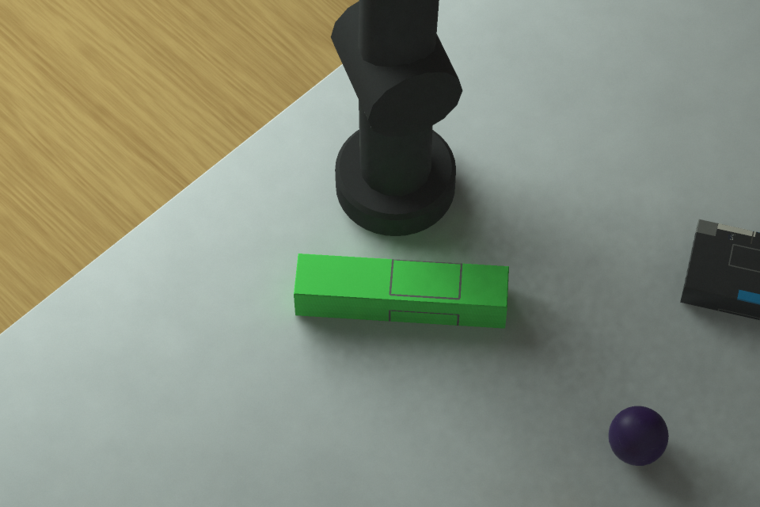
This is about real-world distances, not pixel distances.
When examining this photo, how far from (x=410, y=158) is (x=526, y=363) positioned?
0.20m

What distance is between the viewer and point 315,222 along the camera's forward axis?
1.82m

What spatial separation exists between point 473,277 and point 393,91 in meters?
0.21

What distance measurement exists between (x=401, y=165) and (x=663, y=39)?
335 mm

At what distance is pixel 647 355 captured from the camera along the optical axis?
1.75 m

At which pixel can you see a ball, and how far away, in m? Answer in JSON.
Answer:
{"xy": [638, 436], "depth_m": 1.661}

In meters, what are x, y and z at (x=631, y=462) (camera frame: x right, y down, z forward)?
(0.210, 0.174, 1.674)

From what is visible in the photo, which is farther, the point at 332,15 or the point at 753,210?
the point at 332,15

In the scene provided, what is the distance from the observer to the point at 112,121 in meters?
2.63

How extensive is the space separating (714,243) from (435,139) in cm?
26.9

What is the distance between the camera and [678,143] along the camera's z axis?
6.128 feet

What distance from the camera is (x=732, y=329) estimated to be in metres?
1.77

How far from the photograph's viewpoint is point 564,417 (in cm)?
172.2

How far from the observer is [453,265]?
1.76 meters

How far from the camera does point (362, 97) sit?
1653 mm

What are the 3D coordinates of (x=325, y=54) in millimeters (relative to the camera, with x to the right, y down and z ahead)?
(-73, -266, 2684)

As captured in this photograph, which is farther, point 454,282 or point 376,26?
point 454,282

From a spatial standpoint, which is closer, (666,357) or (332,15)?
(666,357)
